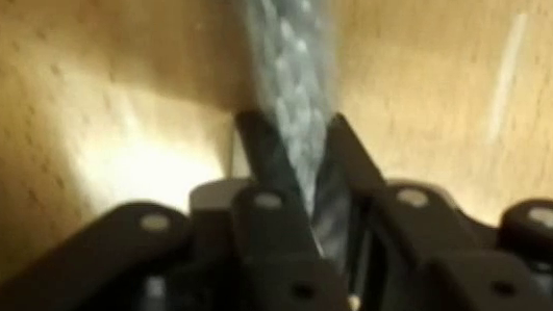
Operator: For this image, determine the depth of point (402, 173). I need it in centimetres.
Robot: 18.4 cm
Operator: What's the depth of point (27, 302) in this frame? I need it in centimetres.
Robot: 9.6 cm
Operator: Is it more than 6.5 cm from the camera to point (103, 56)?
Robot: Yep
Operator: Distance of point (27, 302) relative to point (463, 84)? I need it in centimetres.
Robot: 11.2 cm
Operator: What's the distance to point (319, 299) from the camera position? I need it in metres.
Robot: 0.096 m
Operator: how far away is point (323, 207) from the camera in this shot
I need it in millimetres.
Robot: 161 mm
